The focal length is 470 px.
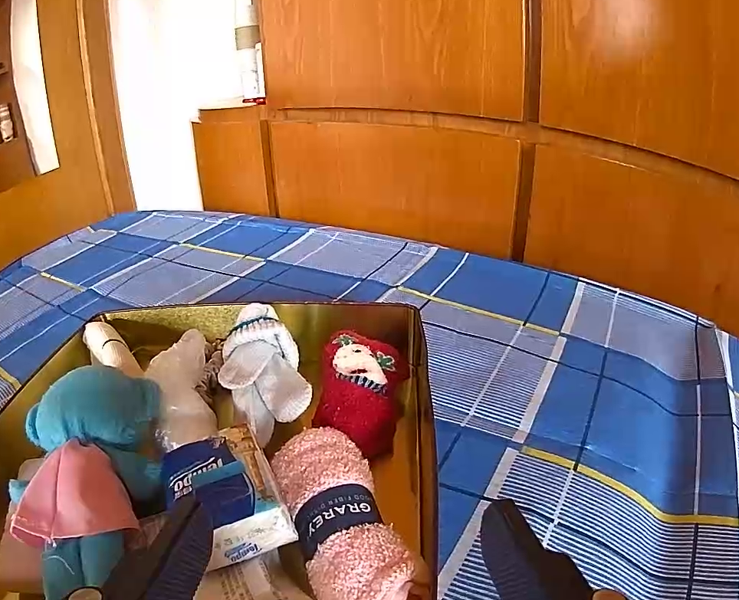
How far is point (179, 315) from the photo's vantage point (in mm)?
359

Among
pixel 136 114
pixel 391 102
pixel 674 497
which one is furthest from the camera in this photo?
pixel 136 114

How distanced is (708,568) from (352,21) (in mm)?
635

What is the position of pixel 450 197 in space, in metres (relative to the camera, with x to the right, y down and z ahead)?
(0.099, -0.127, 0.565)

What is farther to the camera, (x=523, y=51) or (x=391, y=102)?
(x=391, y=102)

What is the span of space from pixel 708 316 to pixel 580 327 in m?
0.19

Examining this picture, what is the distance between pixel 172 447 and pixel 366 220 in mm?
465

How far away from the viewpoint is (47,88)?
4.336 ft

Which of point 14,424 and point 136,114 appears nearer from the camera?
point 14,424

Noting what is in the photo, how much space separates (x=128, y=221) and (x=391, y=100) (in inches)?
19.97

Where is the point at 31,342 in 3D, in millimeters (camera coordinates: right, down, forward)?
(-356, 31, 405)

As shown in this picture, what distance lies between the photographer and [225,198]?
79.2cm

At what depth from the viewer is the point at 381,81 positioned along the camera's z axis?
54.5cm

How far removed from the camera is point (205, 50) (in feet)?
4.20

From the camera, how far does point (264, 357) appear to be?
0.30 m

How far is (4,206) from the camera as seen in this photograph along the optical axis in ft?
4.23

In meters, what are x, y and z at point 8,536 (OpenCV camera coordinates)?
(-0.196, 0.119, 0.176)

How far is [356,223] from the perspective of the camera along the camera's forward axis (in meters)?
0.66

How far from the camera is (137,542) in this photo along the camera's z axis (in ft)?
0.61

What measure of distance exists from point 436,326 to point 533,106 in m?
0.28

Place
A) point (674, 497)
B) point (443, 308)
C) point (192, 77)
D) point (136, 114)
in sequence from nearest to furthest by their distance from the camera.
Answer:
point (674, 497) → point (443, 308) → point (192, 77) → point (136, 114)

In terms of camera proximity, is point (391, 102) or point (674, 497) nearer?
point (674, 497)

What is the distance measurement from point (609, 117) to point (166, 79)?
148.6 centimetres
